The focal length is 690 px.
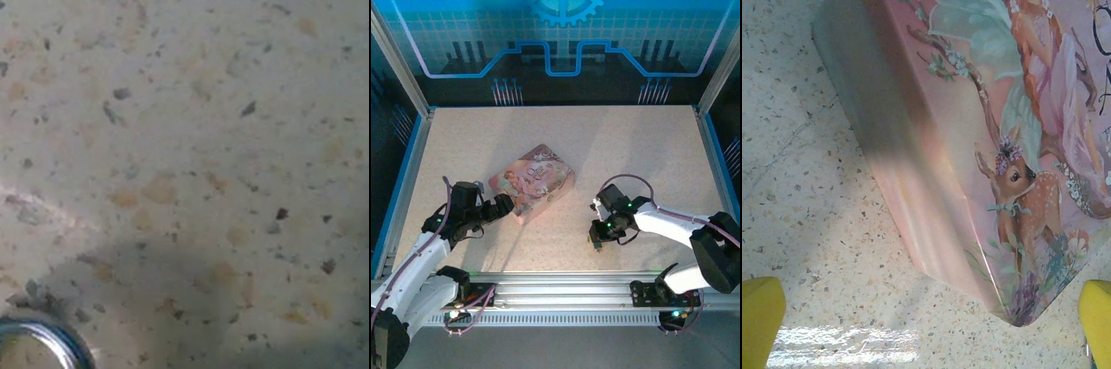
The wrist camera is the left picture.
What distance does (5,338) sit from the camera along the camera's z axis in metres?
0.102

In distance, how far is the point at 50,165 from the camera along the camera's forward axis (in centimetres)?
9.4

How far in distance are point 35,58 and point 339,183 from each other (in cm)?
4.1

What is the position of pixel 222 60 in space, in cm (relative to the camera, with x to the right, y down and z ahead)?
(0.4, -1.5, 8.5)

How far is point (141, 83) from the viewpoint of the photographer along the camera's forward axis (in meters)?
0.088

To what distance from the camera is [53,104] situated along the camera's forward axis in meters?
0.091

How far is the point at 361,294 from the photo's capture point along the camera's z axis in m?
0.089

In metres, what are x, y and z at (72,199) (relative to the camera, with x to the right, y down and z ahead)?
(-0.015, 0.002, 0.094)

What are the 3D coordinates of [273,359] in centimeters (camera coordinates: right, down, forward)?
(1.1, 2.3, 9.3)

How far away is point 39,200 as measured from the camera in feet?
0.313

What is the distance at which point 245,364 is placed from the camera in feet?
0.310

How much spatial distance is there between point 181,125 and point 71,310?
32mm

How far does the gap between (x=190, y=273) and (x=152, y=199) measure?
0.011 m

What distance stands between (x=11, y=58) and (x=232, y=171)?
0.033m

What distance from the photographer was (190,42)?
3.35 inches

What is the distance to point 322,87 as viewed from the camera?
0.273 feet

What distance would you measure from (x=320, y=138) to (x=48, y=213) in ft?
0.123

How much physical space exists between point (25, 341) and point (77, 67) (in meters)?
0.043
